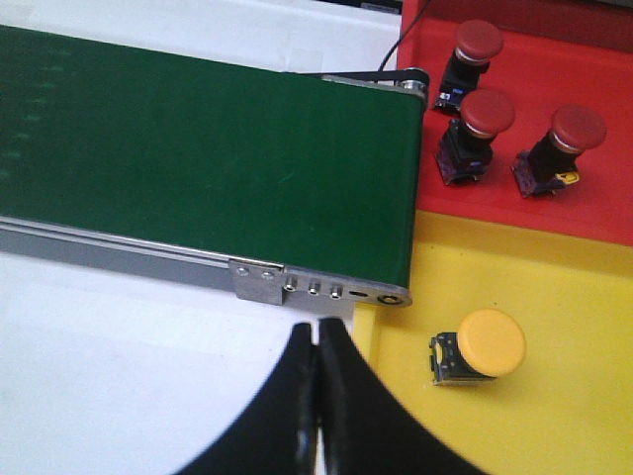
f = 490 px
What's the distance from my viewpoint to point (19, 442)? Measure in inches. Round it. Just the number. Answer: 12
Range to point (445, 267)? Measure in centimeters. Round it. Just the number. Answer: 37
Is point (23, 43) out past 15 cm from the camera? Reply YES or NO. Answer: YES.
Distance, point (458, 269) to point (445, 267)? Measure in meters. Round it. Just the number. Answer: 0.01
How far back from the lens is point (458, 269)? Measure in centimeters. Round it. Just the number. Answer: 37
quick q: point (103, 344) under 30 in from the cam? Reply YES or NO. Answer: YES.
